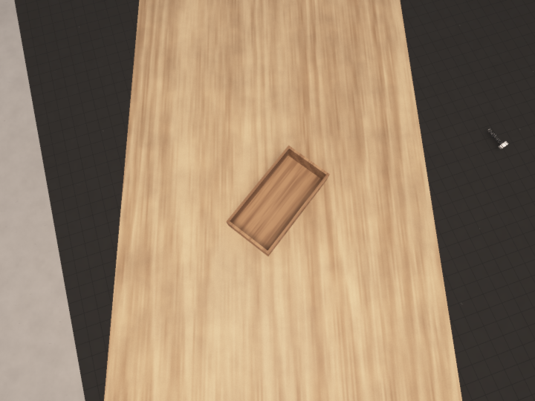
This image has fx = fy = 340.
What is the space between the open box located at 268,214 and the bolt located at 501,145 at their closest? 20 centimeters
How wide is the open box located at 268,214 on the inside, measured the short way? 5 centimeters
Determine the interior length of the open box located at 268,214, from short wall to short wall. 10 centimeters
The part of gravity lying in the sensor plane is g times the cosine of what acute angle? 75°
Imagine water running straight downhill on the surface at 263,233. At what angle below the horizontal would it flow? 0°
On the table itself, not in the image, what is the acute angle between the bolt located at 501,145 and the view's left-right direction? 56°
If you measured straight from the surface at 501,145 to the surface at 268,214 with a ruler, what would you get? 27 centimeters
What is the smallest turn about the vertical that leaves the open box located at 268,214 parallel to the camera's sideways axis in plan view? 52°
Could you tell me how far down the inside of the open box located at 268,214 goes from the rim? 2 centimeters
